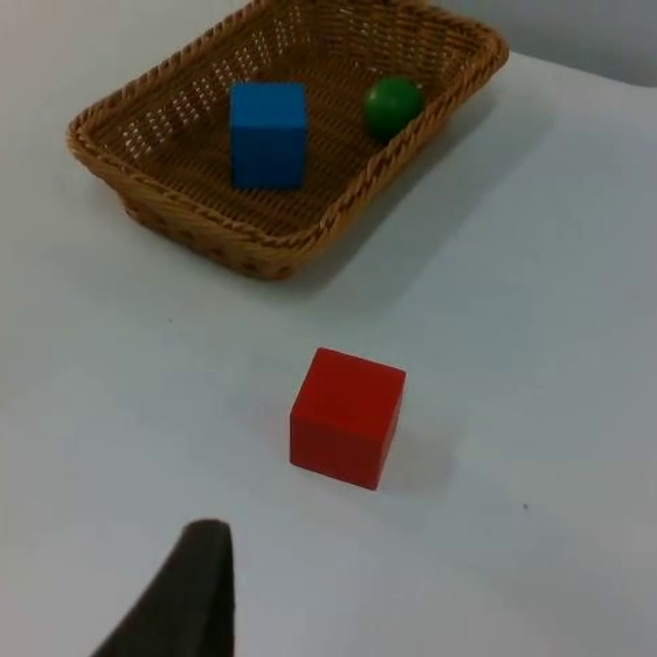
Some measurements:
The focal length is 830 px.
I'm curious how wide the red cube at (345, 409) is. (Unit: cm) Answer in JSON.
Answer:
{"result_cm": 5.1}
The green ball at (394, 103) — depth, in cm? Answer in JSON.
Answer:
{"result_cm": 58.7}
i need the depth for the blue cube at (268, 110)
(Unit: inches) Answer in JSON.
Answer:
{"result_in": 21.5}
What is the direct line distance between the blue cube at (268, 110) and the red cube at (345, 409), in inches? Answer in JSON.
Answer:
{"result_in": 9.1}
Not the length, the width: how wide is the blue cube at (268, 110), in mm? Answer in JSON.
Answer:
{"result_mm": 49}
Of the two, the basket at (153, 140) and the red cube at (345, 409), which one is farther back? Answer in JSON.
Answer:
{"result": "basket"}
